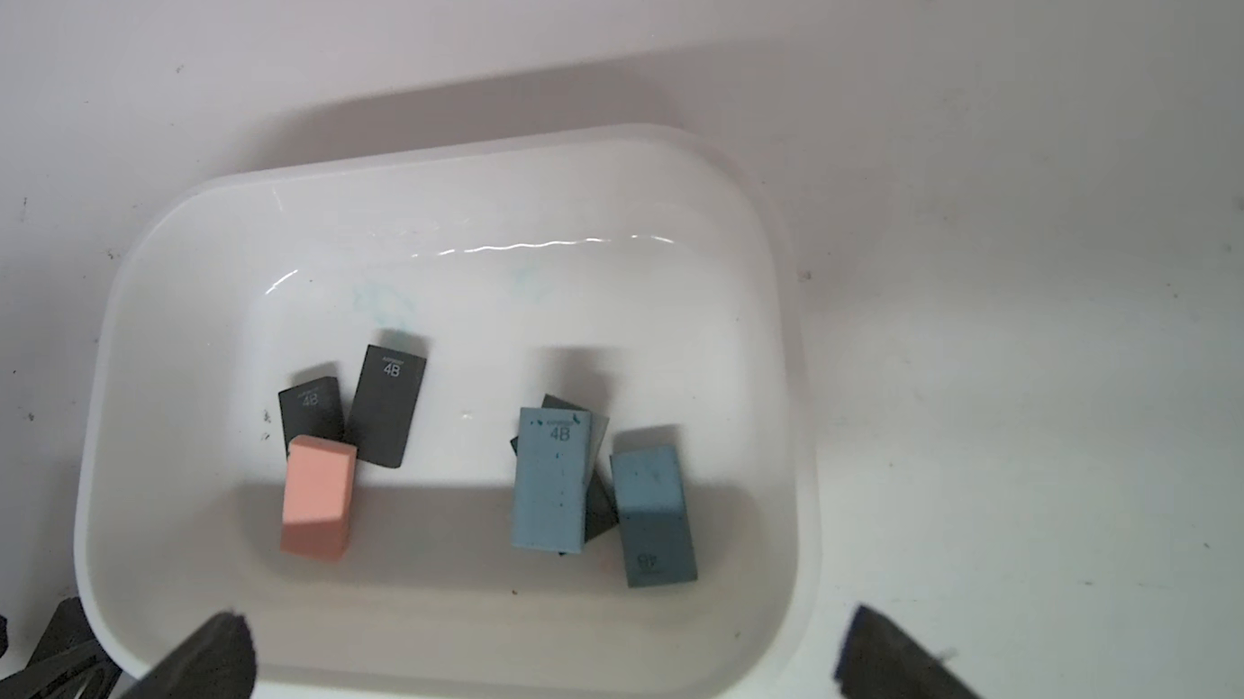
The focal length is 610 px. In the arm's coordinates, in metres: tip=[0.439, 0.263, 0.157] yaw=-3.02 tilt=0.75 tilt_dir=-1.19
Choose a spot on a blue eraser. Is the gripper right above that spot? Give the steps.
Blue eraser: at (644, 471)
Spot straight below the gripper: (631, 547)
Gap right in the picture ≈ 0.005 m
Gap up in the picture ≈ 0.026 m
Picture right, in the arm's axes = (cos(yaw), sin(yaw)) = (cos(-3.02), sin(-3.02)) = (-0.993, -0.121)
Picture up, in the arm's axes = (-sin(yaw), cos(yaw)) = (0.121, -0.993)
Move = gap right × picture right + gap up × picture up = 0.005 × (-0.993, -0.121) + 0.026 × (0.121, -0.993) = (-0.002, -0.026) m
Goal = tip + move = (0.439, 0.263) + (-0.002, -0.026) = (0.437, 0.237) m
Distance to move = √((-0.002)² + (-0.026)²) = 0.026 m
Lined up (within 0.02 m)? 0.026 ≥ 0.02, so no
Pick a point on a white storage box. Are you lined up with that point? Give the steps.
White storage box: at (578, 265)
Spot straight below the gripper: (631, 547)
Gap right in the picture ≈ -0.020 m
Gap up in the picture ≈ 0.103 m
Picture right, in the arm's axes = (cos(yaw), sin(yaw)) = (cos(-3.02), sin(-3.02)) = (-0.993, -0.121)
Picture up, in the arm's axes = (-sin(yaw), cos(yaw)) = (0.121, -0.993)
Move = gap right × picture right + gap up × picture up = -0.020 × (-0.993, -0.121) + 0.103 × (0.121, -0.993) = (0.032, -0.100) m
Goal = tip + move = (0.439, 0.263) + (0.032, -0.100) = (0.471, 0.163) m
Distance to move = √(0.032² + (-0.100)²) = 0.105 m
Lined up (within 0.02 m)? 0.105 ≥ 0.02, so no
